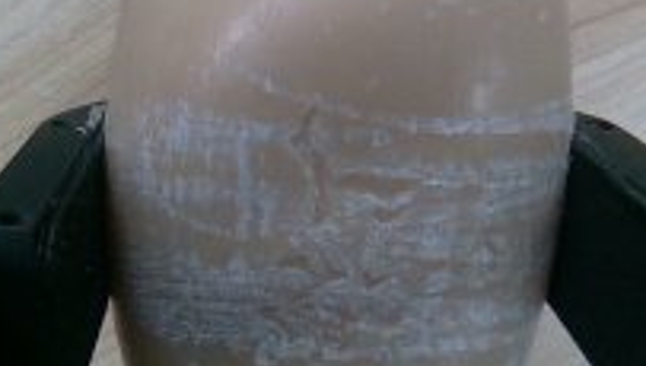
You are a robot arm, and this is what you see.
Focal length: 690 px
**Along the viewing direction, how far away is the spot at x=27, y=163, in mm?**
75 mm

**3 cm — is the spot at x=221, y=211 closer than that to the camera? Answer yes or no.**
No

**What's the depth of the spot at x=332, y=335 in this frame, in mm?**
72 mm

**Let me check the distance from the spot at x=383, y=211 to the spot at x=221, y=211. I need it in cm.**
1.6 cm

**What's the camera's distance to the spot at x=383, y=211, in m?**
0.068 m

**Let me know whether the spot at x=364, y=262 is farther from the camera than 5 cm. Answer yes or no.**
Yes

